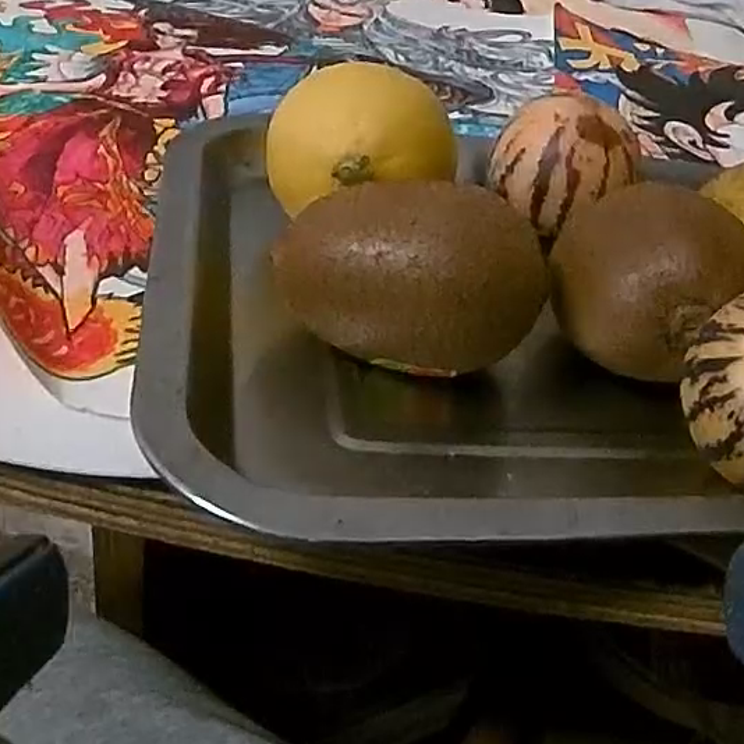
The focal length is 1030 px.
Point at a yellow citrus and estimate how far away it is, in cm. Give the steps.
Position in the image: (361, 135)
Edges: (264, 151), (443, 110)
Apparent span = sqrt((443 - 264)^2 + (151 - 110)^2) = 184 px
Physical span ≈ 5.2 cm
Distance from the camera = focal length * physical span / apparent span = 1030 * 5.2 / 184 = 29.1 cm
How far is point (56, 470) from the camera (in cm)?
21.3
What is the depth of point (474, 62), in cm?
48.2
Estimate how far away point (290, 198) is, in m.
0.287
